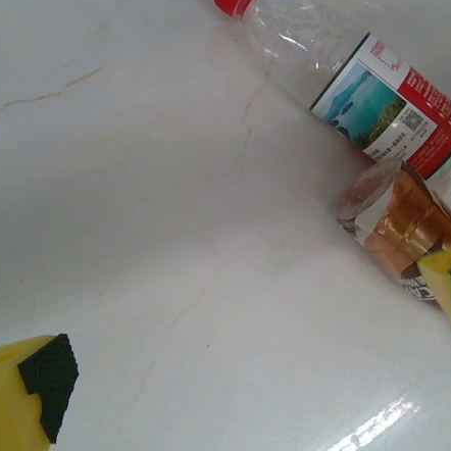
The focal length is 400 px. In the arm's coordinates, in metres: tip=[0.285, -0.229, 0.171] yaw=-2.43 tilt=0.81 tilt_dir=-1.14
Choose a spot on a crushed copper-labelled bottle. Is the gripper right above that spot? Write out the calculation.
Crushed copper-labelled bottle: at (388, 210)
Going straight down, the gripper lands at: (194, 346)
Gap right in the image ≈ 0.096 m
Gap up in the image ≈ 0.072 m
Image right, in the arm's axes = (cos(yaw), sin(yaw)) = (cos(-2.43), sin(-2.43)) = (-0.757, -0.653)
Image up, in the arm's axes = (-sin(yaw), cos(yaw)) = (0.653, -0.757)
Move = gap right × image right + gap up × image up = 0.096 × (-0.757, -0.653) + 0.072 × (0.653, -0.757) = (-0.026, -0.117) m
New position = tip + move = (0.285, -0.229) + (-0.026, -0.117) = (0.259, -0.346) m
Length of the move = √((-0.026)² + (-0.117)²) = 0.120 m
Lined up (within 0.02 m)? 0.120 ≥ 0.02, so no
